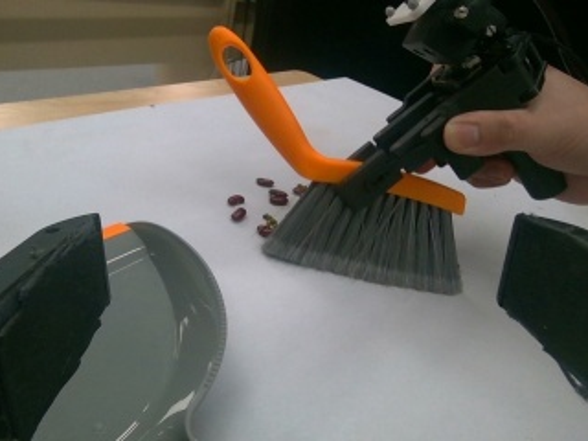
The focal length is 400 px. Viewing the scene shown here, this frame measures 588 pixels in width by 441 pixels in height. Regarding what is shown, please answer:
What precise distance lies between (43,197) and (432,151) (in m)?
0.268

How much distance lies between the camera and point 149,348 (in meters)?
0.200

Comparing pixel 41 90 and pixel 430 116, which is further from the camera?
pixel 41 90

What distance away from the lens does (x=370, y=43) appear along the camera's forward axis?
113.9 centimetres

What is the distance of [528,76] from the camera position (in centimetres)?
22.9

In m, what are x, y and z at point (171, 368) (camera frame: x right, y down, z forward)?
(-0.061, 0.074, 0.194)

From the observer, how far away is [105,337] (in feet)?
0.647

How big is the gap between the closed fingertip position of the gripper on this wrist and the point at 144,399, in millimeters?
126

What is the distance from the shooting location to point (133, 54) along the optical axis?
1514 mm

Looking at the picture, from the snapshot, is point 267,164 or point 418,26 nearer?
point 418,26

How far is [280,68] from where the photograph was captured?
1.466 m

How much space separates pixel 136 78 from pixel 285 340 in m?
1.622

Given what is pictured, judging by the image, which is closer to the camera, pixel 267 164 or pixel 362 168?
pixel 362 168

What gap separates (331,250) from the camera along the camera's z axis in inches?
10.92

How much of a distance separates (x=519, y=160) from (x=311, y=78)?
0.533 metres

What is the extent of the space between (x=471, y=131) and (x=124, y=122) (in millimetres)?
326

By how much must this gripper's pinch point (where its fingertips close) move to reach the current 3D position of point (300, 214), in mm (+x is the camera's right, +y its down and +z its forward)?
(3, -6, 164)

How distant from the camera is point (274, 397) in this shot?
198 mm

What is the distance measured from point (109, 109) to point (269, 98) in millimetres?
297

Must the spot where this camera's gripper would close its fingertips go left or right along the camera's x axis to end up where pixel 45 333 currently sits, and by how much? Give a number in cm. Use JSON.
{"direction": "left", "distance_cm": 4.4}

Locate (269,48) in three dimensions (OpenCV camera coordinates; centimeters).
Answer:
(-9.5, -64.2, 148.4)

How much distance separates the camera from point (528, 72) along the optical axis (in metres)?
0.229

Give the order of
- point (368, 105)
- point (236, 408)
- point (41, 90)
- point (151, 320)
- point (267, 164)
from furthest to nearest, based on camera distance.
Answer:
point (41, 90) > point (368, 105) > point (267, 164) > point (151, 320) > point (236, 408)

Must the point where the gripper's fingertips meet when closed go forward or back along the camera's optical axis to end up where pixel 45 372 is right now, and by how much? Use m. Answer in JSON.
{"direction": "back", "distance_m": 0.045}

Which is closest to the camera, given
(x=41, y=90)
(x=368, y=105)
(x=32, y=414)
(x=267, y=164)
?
(x=32, y=414)

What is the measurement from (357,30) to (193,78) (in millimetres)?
864

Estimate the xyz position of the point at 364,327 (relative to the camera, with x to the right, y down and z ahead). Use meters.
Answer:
(0.043, 0.066, 0.251)
